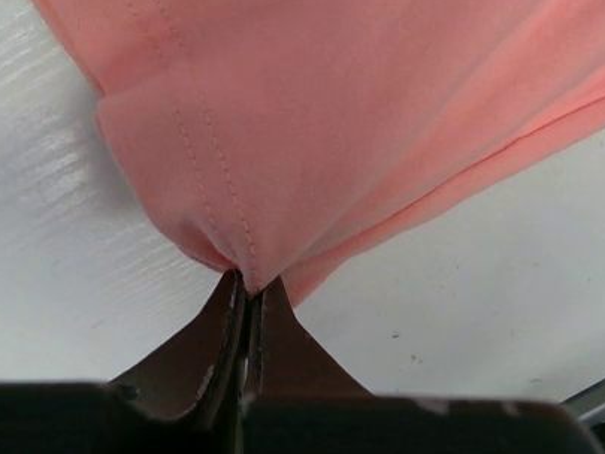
What's the range from the camera to the spot at x=571, y=281? Round it. Don't use digits. Nine inches
The spot at x=587, y=445: less than 3 inches from camera? Yes
Roughly how far is the spot at x=571, y=281 from the spot at x=247, y=250 in the actual scene? Round it. Don't use digits. Six inches
What's the camera depth reading for the spot at x=11, y=187? Round it. Don't use digits. Six inches
Farther one, the spot at x=247, y=250 or the spot at x=144, y=342? The spot at x=144, y=342
Give the depth of the spot at x=309, y=188 relative to the camera. Round it. Don't use digits. Seven inches
I want to know how far the spot at x=162, y=148 is from the camera. Round it. Don't use digits. Six inches
